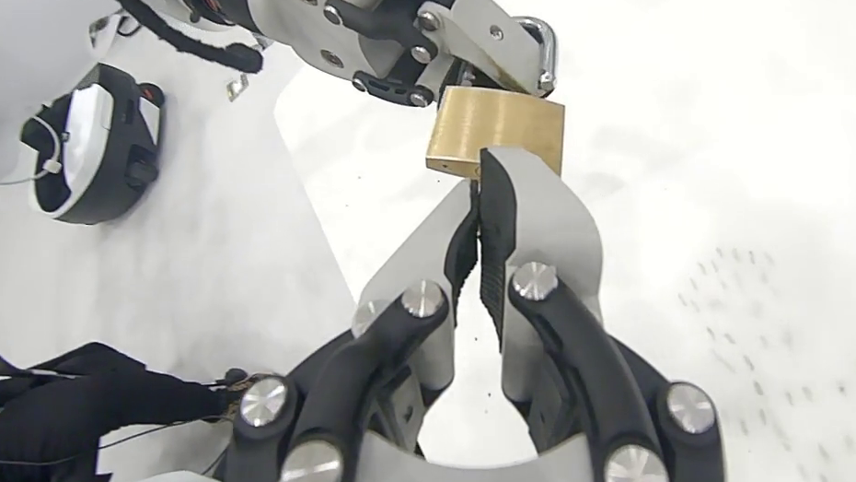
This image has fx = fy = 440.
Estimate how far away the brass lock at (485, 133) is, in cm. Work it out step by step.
Physical span ≈ 4.6 cm
Edges: (434, 128), (563, 142)
Apparent span = √((563 − 434)² + (142 − 128)²) = 130 px
Distance = focal length × physical span / apparent span = 440 × 4.6 / 130 = 15.6 cm
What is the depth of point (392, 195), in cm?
42.6
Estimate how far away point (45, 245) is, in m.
2.61
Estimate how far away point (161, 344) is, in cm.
170.9
